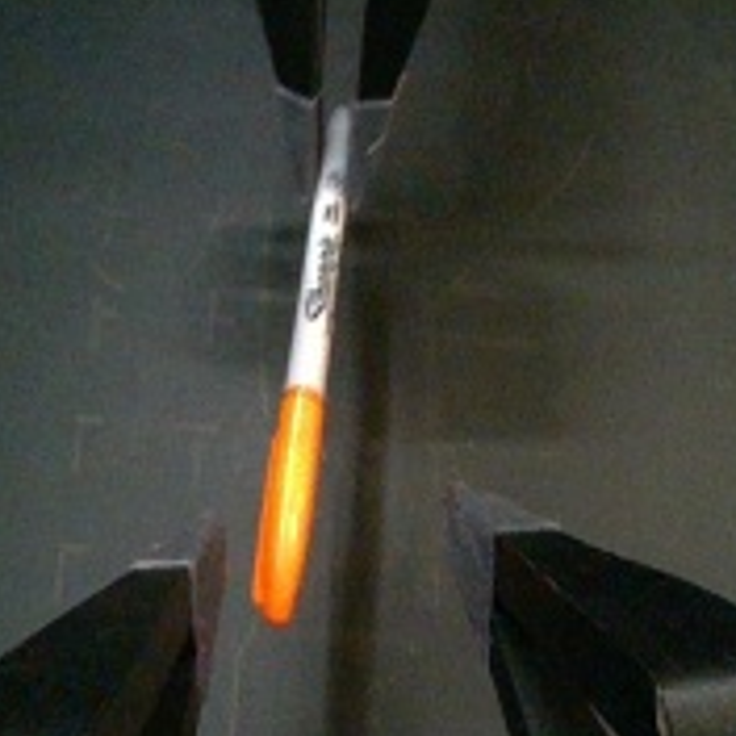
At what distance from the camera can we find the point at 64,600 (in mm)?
239

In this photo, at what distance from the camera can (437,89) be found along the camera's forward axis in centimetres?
32.6

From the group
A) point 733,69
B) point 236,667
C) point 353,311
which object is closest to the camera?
point 236,667

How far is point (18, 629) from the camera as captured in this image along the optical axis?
23.5 cm

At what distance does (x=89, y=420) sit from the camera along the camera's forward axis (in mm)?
264

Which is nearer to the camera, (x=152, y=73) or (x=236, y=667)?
(x=236, y=667)

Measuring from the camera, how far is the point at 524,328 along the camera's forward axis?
11.25 inches

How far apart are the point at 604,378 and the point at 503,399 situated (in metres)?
0.04

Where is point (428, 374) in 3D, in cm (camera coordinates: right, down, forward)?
(2.5, 0.2, 27.7)

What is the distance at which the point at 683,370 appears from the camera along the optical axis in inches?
11.11

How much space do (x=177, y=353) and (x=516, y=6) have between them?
0.716ft

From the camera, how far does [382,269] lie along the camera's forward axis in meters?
0.29

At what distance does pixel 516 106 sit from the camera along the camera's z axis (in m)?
0.33

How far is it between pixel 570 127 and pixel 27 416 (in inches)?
10.43

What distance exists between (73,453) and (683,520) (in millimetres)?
244

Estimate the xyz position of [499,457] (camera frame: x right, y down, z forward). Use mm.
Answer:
(52, 27, 265)
